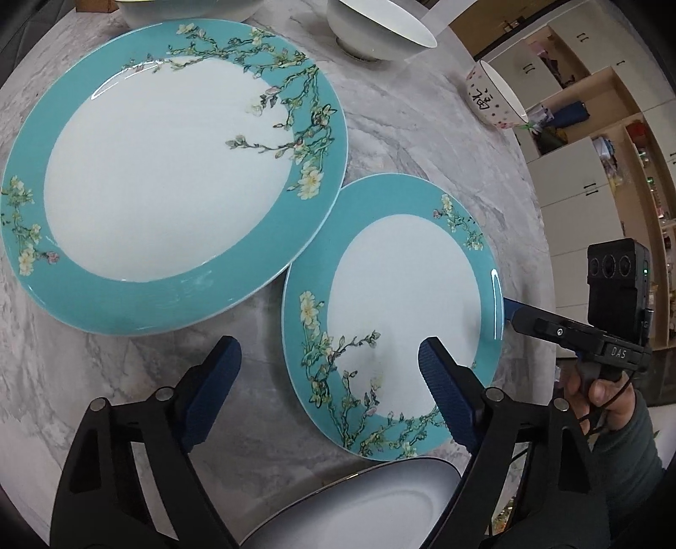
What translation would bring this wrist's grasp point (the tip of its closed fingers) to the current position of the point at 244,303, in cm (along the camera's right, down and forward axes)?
(-4.8, -1.7, 1.1)

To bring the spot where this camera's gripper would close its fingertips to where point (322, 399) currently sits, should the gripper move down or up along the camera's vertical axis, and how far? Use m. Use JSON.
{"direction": "down", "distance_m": 0.039}

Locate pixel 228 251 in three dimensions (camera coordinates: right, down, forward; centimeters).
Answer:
(-5.4, -1.0, 13.1)

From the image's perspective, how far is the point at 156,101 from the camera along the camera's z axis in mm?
131

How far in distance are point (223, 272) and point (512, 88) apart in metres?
3.458

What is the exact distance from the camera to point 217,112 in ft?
0.485

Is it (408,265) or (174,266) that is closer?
(174,266)

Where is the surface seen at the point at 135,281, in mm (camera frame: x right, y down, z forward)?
(-104, 6, 112)

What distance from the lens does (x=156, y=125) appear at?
0.428 feet

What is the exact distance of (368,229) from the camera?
179 mm

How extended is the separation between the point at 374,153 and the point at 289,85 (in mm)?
90

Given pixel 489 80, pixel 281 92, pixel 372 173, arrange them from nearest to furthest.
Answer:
pixel 281 92 → pixel 372 173 → pixel 489 80

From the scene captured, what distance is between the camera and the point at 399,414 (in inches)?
6.58

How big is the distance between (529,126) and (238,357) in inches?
125.44

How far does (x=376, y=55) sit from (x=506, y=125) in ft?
0.809

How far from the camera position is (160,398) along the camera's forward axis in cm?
6.5

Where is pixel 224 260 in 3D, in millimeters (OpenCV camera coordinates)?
(-54, -5, 126)

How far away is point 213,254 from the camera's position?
5.17 inches

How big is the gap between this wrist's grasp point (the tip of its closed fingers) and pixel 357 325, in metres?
0.040

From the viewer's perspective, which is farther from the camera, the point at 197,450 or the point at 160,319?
the point at 197,450

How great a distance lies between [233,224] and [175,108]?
10.6cm

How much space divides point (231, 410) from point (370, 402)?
90mm

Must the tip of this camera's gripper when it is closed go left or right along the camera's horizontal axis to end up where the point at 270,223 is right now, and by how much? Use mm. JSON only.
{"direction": "left", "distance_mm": 32}

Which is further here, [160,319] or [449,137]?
[449,137]

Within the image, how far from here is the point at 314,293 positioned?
5.98 inches

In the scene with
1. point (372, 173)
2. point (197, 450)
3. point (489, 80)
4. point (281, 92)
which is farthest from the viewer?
point (489, 80)

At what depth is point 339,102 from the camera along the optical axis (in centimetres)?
14.5
